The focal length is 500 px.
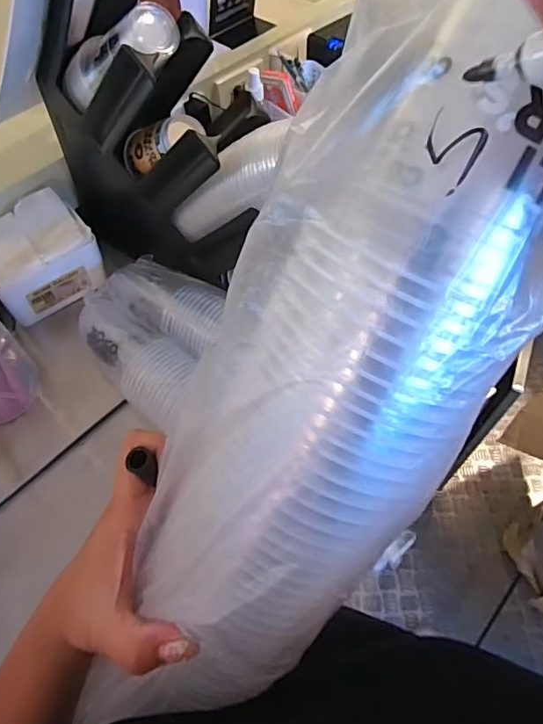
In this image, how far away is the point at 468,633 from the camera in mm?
1321

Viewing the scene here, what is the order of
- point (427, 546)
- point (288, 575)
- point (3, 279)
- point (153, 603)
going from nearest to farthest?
point (288, 575) → point (153, 603) → point (3, 279) → point (427, 546)

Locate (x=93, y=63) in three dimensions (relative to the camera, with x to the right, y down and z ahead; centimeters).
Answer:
(-21.4, -36.1, 54.7)

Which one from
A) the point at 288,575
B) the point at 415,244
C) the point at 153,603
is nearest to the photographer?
the point at 415,244

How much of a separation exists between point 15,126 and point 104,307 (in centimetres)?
36.9

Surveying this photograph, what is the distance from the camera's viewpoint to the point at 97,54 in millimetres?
537

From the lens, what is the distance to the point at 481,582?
4.567 ft

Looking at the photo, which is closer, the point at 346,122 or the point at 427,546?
the point at 346,122

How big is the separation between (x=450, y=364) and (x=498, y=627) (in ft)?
4.507

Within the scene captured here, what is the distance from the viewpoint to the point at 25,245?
2.367ft

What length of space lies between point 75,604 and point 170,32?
1.752 feet

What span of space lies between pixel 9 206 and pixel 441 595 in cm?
132.0

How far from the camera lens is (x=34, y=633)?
1.017 ft

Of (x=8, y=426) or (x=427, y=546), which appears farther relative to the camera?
(x=427, y=546)

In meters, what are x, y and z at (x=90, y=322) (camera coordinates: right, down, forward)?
(-0.253, -0.063, 0.689)

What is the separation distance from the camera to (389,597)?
1359 millimetres

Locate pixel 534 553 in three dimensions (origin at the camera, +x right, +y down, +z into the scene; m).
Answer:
(0.488, 0.340, 1.028)

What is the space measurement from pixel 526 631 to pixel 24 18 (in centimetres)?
154.8

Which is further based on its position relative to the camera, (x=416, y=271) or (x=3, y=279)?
(x=3, y=279)

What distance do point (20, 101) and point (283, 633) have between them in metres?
0.682

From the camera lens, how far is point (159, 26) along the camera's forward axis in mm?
495

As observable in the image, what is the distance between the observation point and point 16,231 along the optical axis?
2.350ft

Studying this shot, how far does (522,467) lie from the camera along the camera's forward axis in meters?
1.514
